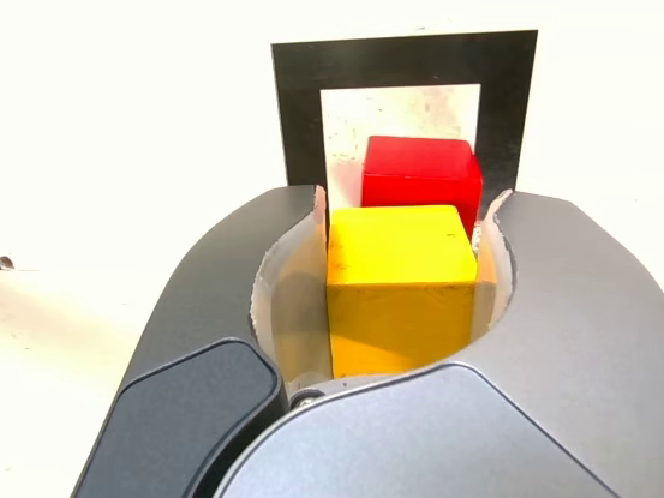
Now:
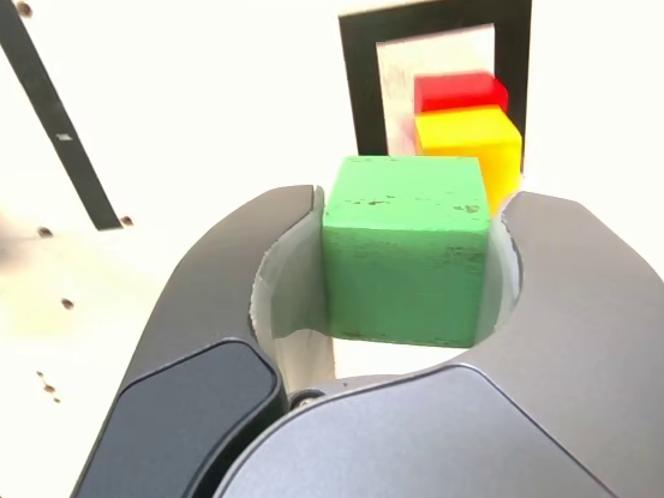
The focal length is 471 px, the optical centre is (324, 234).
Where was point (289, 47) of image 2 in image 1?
[206, 79]
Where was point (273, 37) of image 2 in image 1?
[185, 64]
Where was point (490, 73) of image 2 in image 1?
[469, 146]
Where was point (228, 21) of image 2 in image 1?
[127, 35]
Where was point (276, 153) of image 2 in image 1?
[188, 209]
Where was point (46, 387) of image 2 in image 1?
out of view
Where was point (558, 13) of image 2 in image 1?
[569, 80]
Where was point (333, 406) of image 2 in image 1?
on the gripper
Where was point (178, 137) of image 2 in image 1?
[66, 173]
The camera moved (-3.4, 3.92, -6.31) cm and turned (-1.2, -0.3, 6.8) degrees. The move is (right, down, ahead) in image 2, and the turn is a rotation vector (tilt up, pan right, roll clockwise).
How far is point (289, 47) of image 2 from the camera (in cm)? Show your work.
In image 1: (206, 79)
Lens distortion: small
Without the rotation = (206, 79) rotated by (1.2, 0.3, -6.8) degrees = (190, 83)
Disparity in x = 190 − 289 = -99 px
Pixels from centre = 190 − 324 = -134 px
Depth = (focal length × move right − pixels from centre × move ahead) / disparity = (471 × (-3.4) − (-134) × (-6.31)) / (-99) = (-1601.4 − 845.54) / (-99) = -2446.94 / (-99) = 24.7 cm
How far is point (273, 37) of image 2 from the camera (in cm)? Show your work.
In image 1: (185, 64)
Lens distortion: small
Without the rotation = (185, 64) rotated by (1.2, 0.3, -6.8) degrees = (167, 71)
Disparity in x = 167 − 273 = -106 px
Pixels from centre = 167 − 324 = -157 px
Depth = (focal length × move right − pixels from centre × move ahead) / disparity = (471 × (-3.4) − (-157) × (-6.31)) / (-106) = (-1601.4 − 990.67) / (-106) = -2592.07 / (-106) = 24.5 cm
